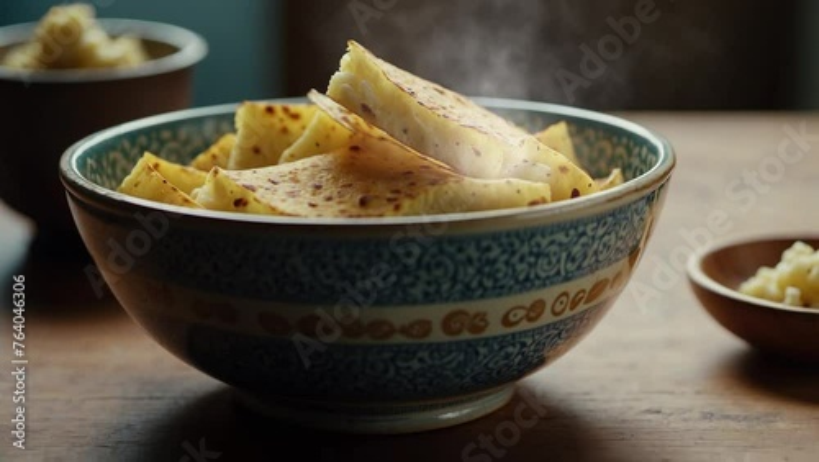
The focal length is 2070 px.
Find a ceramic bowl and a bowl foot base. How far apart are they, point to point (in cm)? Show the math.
Ceramic bowl: pixel (371, 277), depth ≈ 57.0 cm
Bowl foot base: pixel (377, 412), depth ≈ 60.6 cm
Offset in the image plane ≈ 4.0 cm
Depth offset = 60.6 - 57.0 = 3.6 cm
Total distance = √(offset in the image plane² + depth offset²) = √(4.0² + 3.6²) = 5.4 cm
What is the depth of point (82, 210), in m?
0.61
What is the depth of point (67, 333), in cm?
71.2
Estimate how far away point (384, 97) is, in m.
0.61
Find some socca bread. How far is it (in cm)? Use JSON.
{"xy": [449, 126], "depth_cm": 61.0}
